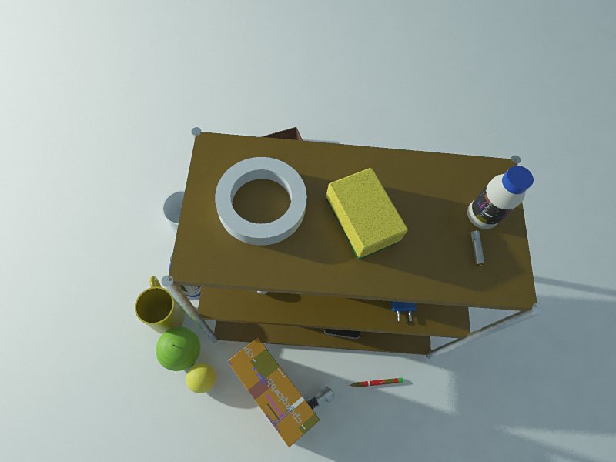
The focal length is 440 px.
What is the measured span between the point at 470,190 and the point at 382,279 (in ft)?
0.593

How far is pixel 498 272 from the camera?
1.819ft

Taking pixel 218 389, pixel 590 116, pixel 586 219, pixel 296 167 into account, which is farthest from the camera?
pixel 590 116

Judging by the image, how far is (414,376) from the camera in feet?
2.982

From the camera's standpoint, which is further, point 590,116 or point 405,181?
point 590,116

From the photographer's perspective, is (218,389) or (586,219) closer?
(218,389)

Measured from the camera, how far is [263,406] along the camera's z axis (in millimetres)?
665

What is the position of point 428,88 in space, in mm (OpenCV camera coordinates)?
(330, -391, 1211)

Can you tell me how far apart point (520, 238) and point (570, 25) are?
112.5 cm

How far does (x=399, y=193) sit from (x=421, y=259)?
3.75 inches

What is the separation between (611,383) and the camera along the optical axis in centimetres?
92.8

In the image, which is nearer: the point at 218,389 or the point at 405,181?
the point at 405,181

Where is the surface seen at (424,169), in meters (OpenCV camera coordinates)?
(0.160, -0.084, 0.607)

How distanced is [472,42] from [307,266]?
1066mm

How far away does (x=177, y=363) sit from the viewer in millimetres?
828

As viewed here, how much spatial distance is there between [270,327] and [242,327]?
58mm

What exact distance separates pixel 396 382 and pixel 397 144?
0.581m

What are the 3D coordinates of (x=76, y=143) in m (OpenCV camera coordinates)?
(-0.562, -0.212, 1.074)

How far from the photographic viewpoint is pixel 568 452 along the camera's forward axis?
2.857 feet

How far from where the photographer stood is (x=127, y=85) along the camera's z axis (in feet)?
3.775

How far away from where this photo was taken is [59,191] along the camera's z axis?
1021mm

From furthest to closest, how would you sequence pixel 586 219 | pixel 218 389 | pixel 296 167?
1. pixel 586 219
2. pixel 218 389
3. pixel 296 167

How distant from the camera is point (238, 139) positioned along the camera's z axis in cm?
60.7
